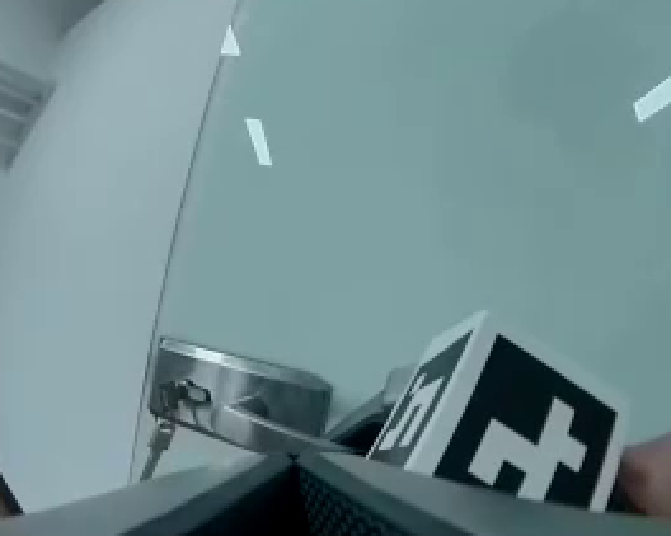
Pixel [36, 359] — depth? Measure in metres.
Close to 1.098 m.
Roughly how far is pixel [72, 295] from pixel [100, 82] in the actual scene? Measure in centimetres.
The distance is about 88.2 cm.
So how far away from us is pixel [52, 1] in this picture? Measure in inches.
69.0 in from the camera.
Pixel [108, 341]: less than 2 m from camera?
Yes
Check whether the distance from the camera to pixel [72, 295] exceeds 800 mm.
Yes
